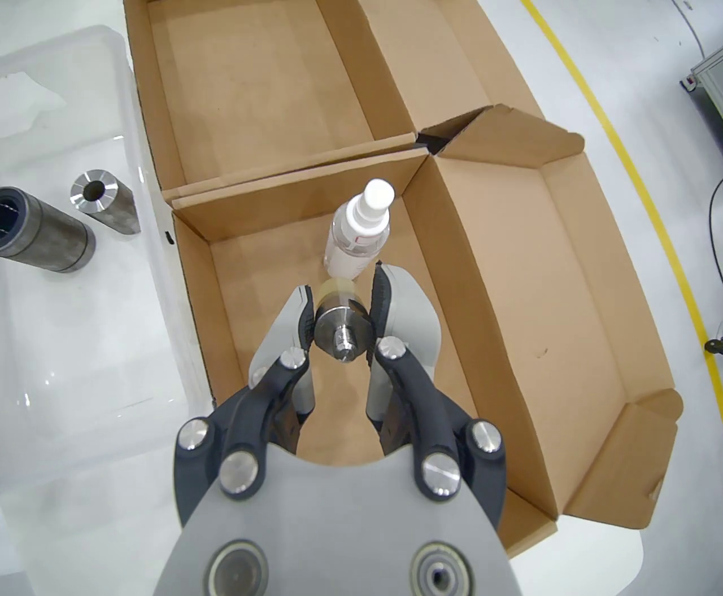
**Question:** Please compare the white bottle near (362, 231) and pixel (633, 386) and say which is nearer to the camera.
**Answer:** white bottle near (362, 231)

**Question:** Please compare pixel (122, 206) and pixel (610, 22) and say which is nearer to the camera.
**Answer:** pixel (122, 206)

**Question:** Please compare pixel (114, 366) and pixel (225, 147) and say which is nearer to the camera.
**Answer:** pixel (114, 366)

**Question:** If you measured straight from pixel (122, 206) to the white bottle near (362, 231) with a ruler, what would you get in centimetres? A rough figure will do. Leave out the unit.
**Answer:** 21

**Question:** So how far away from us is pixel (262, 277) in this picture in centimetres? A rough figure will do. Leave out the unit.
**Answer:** 26

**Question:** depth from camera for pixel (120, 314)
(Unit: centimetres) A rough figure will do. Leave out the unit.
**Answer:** 24

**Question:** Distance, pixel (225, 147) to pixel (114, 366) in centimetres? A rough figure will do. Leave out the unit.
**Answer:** 23

